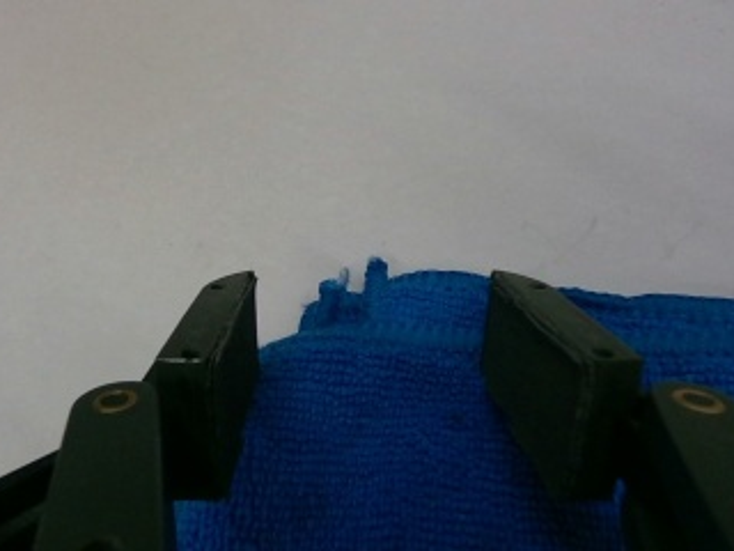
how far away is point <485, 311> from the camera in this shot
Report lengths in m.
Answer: 0.105
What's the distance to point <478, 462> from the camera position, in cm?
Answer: 9.1
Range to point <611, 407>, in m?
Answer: 0.068
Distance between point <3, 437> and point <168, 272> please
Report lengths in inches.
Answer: 2.4
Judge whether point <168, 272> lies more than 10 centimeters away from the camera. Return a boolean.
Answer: true
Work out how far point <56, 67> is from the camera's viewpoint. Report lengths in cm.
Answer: 17.9
